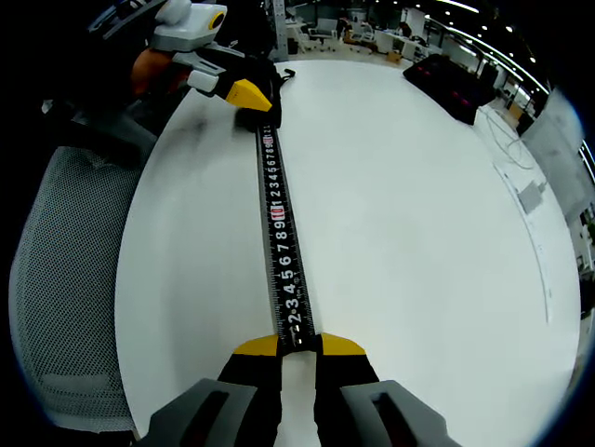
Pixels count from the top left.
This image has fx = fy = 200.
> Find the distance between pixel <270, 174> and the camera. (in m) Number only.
0.168
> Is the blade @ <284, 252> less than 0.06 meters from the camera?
No.
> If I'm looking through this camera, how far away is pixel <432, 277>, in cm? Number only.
13.9
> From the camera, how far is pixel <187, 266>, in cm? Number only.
15.2
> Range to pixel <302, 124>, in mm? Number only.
220
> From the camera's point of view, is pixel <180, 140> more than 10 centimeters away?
Yes.
